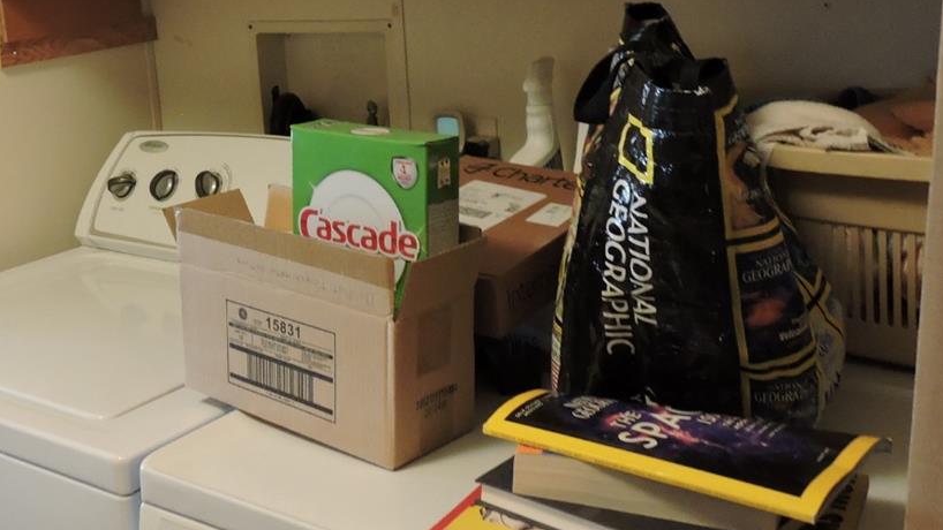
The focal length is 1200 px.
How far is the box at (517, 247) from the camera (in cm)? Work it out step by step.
Opposite edges: (505, 160), (505, 338)
Physical span ≈ 20.0 cm
Apparent span = 338 - 160 = 178 px
Depth = focal length * physical span / apparent span = 1200 * 20.0 / 178 = 134.8 cm
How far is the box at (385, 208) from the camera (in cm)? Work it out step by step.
Opposite edges: (397, 128), (399, 296)
Physical span ≈ 16.4 cm
Apparent span = sqrt((399 - 397)^2 + (296 - 128)^2) = 168 px
Depth = focal length * physical span / apparent span = 1200 * 16.4 / 168 = 117.1 cm
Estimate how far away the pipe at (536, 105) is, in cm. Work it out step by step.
Opposite edges: (550, 56), (530, 167)
Physical span ≈ 14.9 cm
Apparent span = sqrt((550 - 530)^2 + (167 - 56)^2) = 113 px
Depth = focal length * physical span / apparent span = 1200 * 14.9 / 113 = 158.2 cm
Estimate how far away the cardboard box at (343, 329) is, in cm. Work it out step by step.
Opposite edges: (182, 329), (474, 329)
Physical span ≈ 29.2 cm
Apparent span = 474 - 182 = 292 px
Depth = focal length * physical span / apparent span = 1200 * 29.2 / 292 = 120.0 cm
